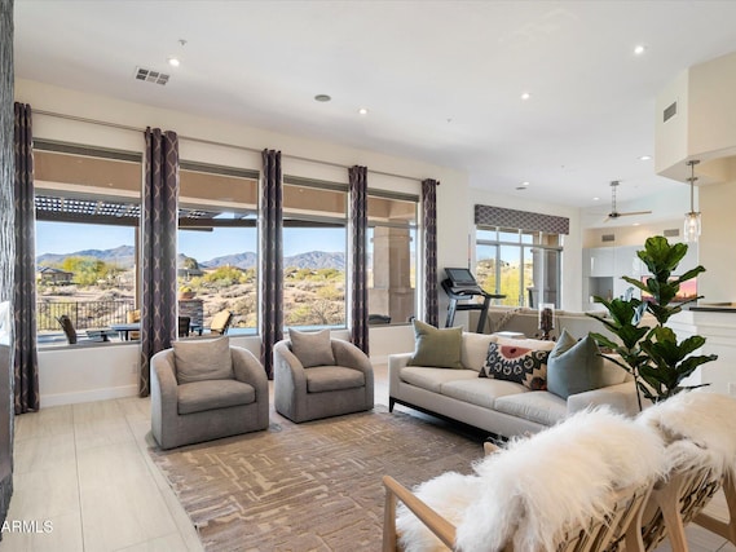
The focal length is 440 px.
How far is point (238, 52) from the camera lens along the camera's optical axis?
393 centimetres

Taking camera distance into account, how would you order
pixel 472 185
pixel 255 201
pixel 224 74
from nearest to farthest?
pixel 224 74
pixel 255 201
pixel 472 185

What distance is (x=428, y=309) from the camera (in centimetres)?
751

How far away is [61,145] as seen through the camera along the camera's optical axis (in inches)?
186

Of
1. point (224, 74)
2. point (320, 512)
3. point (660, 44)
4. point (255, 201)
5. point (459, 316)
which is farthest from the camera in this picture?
point (459, 316)

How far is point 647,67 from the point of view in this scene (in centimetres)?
409

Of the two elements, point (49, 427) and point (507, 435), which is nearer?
point (507, 435)

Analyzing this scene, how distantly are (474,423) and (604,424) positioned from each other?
7.48ft

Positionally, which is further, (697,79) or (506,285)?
(506,285)

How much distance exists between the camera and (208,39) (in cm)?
373

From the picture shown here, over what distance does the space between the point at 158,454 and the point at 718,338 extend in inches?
201

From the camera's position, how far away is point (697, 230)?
4.68m

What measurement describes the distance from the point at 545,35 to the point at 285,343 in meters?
3.65

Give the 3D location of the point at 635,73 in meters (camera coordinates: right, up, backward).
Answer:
(2.59, 1.96, -4.19)

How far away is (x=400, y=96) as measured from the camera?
489cm

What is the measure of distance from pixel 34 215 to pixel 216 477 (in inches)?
136

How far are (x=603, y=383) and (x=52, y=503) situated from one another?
3.65m

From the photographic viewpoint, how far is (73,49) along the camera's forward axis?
3.91 metres

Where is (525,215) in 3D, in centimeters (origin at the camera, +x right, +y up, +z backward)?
(385, 148, -1058)

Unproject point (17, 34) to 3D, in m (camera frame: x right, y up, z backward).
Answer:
(-2.91, 2.01, -3.68)

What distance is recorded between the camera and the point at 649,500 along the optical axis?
5.55ft

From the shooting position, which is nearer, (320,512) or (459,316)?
(320,512)

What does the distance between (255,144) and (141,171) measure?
1.47 meters
